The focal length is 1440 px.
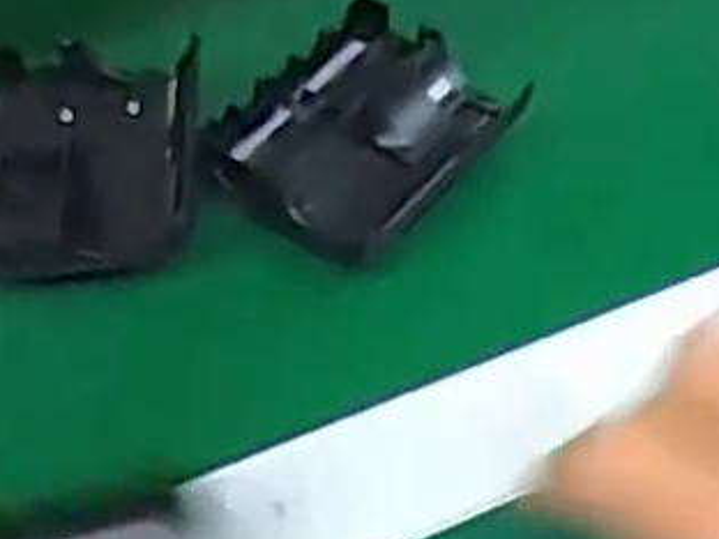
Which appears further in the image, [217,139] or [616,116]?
[616,116]

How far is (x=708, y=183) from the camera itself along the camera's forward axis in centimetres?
57.3

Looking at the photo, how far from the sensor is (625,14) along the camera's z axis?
0.57 meters

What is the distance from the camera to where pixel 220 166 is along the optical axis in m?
0.42

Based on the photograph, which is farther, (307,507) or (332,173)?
(332,173)

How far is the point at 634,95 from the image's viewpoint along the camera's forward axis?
0.57 m

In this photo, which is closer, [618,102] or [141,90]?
[141,90]

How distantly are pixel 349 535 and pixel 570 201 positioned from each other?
23.8 cm

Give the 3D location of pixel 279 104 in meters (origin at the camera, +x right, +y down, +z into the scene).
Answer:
(-0.024, -0.050, 0.440)

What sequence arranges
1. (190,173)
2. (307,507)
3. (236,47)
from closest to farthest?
(307,507) → (190,173) → (236,47)

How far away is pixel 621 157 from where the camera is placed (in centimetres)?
57.4

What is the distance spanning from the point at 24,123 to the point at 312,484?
158 mm

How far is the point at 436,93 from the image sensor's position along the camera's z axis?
444mm

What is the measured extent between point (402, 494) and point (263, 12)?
0.752 feet

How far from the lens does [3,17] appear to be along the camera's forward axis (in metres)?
0.54

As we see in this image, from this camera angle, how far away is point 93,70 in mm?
451

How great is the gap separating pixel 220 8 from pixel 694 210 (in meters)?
0.20

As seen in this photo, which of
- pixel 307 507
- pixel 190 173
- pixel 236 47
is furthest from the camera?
pixel 236 47

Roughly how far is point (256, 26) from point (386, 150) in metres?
0.13

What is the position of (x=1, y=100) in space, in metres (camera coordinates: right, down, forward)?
(-0.111, -0.052, 0.448)

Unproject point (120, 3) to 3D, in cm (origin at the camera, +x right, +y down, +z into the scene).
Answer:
(-8.9, -10.0, 54.3)

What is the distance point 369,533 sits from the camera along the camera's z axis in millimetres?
376

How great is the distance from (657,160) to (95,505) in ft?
1.05
